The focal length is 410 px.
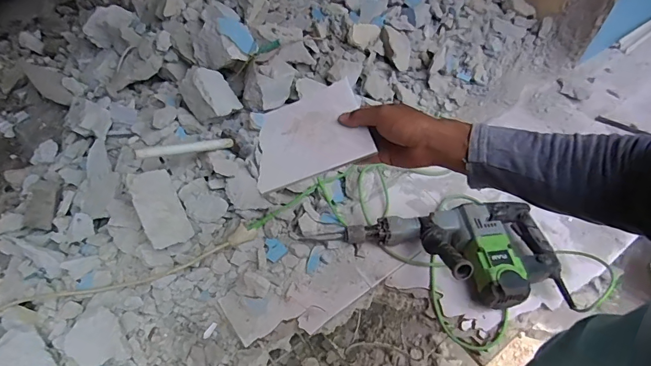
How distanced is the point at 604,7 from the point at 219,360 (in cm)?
160.8

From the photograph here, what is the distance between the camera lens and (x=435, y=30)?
1.517 meters

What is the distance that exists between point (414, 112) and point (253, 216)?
0.619 m

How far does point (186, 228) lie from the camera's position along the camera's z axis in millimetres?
992

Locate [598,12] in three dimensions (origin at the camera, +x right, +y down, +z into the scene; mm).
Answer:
(941, -585, 1406)

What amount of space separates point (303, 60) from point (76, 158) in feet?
2.519

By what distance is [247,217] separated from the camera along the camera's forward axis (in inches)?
40.70

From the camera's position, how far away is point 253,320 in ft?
3.019

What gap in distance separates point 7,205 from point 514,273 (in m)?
1.378

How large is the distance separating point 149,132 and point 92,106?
9.52 inches

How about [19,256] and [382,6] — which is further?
[382,6]

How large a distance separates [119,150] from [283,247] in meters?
0.607

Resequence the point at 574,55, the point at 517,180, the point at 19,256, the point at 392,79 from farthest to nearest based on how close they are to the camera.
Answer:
the point at 574,55
the point at 392,79
the point at 19,256
the point at 517,180

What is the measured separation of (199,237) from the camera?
1.007 metres

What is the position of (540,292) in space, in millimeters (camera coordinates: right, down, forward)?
(515, 263, 979)

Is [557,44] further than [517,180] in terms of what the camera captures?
Yes

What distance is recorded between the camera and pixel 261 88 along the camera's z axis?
1.152m

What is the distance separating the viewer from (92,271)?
97.5 centimetres

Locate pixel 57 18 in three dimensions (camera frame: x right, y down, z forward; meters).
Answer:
(-1.359, -0.837, 2.075)

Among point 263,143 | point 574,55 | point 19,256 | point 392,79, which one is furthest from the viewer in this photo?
point 574,55

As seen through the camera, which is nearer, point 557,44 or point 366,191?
point 366,191

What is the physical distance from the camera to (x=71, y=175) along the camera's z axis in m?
1.213

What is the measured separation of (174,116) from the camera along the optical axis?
47.46 inches
